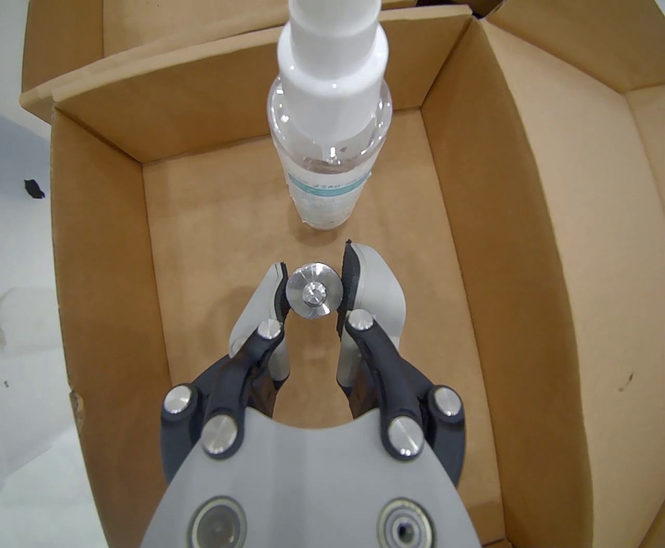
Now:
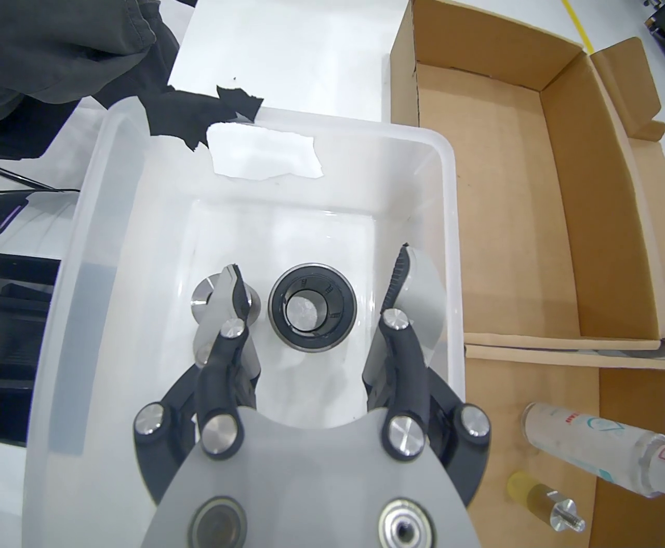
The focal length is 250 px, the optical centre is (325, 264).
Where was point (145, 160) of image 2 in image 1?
out of view
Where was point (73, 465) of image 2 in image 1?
out of view
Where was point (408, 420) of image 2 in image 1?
on the gripper
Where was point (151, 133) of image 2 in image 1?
out of view
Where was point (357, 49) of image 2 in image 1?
out of view
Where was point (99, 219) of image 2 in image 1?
out of view
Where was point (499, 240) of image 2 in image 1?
[234, 9]
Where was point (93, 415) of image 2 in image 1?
out of view
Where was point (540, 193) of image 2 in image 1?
out of view
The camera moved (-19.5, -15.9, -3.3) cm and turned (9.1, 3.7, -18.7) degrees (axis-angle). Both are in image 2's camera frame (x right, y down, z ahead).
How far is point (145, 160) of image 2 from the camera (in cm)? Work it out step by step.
In image 1: out of view, so can't triangulate
Depth ≈ 16.0 cm
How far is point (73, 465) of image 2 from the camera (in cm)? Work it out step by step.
In image 1: out of view, so can't triangulate
Depth ≈ 11.0 cm
